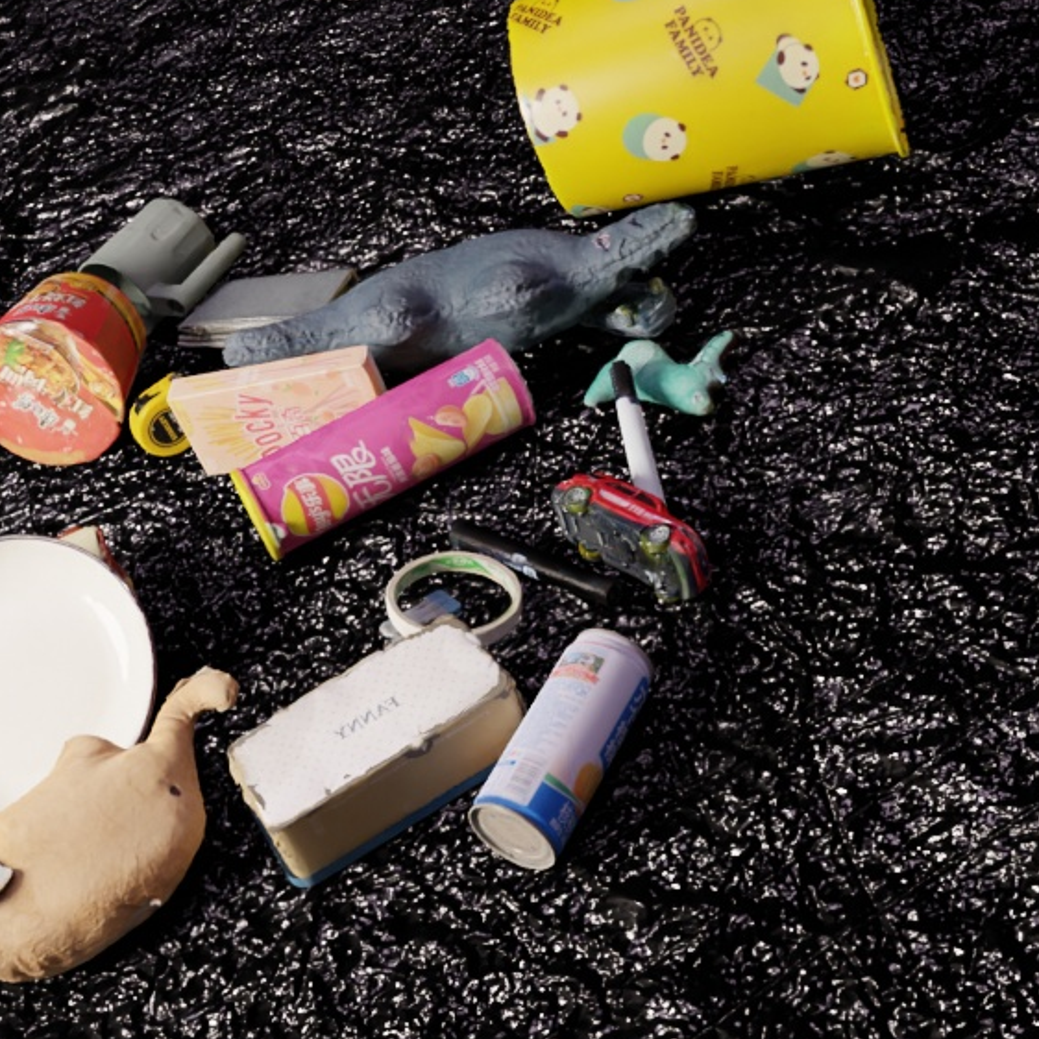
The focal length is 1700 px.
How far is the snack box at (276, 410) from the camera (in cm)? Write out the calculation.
Opposite edges: (179, 425), (384, 388)
Physical span ~ 15.5 cm
Span in pixels = sqrt((384 - 179)**2 + (425 - 388)**2) = 208 px
Depth = focal length * physical span / span in pixels = 1700 * 15.5 / 208 = 126.7 cm
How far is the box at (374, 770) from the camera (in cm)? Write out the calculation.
Opposite edges: (257, 820), (501, 668)
Physical span ~ 16.9 cm
Span in pixels = sqrt((501 - 257)**2 + (820 - 668)**2) = 287 px
Depth = focal length * physical span / span in pixels = 1700 * 16.9 / 287 = 100.1 cm
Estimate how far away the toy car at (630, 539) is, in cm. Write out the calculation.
Opposite edges: (556, 485), (707, 584)
Physical span ~ 11.3 cm
Span in pixels = sqrt((707 - 556)**2 + (584 - 485)**2) = 181 px
Depth = focal length * physical span / span in pixels = 1700 * 11.3 / 181 = 106.1 cm
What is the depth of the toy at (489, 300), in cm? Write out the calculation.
Opposite edges: (227, 339), (657, 264)
Physical span ~ 32.3 cm
Span in pixels = sqrt((657 - 227)**2 + (339 - 264)**2) = 436 px
Depth = focal length * physical span / span in pixels = 1700 * 32.3 / 436 = 125.9 cm
